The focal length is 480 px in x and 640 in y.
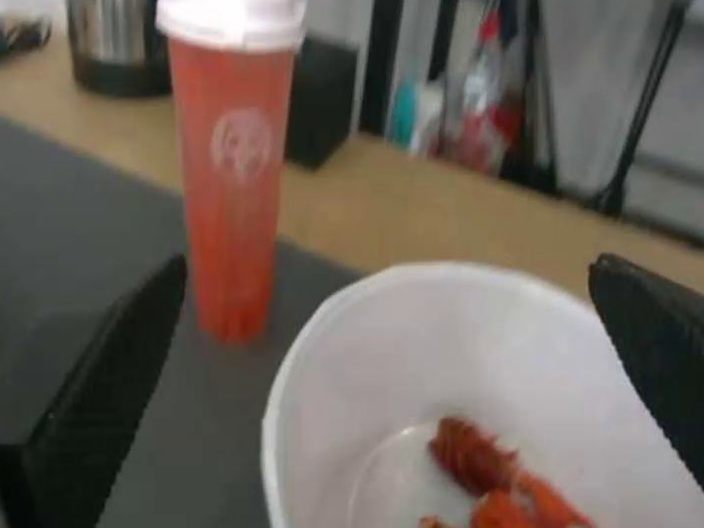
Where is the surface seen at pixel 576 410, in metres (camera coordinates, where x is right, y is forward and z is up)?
(0.138, 0.297, -0.067)

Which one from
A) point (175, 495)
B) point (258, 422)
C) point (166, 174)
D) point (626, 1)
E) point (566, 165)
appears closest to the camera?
point (175, 495)

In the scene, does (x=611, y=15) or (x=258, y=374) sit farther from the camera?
(x=611, y=15)

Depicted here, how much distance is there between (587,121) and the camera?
101.57 inches

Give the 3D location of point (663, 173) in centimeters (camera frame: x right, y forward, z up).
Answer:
(168.5, 261.8, 36.7)

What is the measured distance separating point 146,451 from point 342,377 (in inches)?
4.97

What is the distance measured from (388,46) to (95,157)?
45.6 cm

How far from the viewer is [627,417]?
276mm

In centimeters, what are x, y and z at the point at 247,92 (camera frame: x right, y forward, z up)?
(-6.1, 28.2, 7.5)

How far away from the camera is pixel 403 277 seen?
291mm

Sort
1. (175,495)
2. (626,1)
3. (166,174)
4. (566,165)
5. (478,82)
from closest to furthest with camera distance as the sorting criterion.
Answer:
1. (175,495)
2. (166,174)
3. (478,82)
4. (626,1)
5. (566,165)

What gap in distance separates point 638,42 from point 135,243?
260.4 centimetres

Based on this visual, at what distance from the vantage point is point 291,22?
0.284 meters

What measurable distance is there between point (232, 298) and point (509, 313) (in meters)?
0.190

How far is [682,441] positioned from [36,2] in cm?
105.1

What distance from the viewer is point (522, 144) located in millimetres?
2435

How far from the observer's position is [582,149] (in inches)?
104.02

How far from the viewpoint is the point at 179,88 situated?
28.6 centimetres

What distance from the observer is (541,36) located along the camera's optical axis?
2297mm

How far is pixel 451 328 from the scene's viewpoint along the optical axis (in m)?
0.309

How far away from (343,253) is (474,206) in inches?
8.11

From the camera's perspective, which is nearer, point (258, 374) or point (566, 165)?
point (258, 374)

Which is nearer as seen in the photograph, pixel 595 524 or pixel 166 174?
pixel 595 524
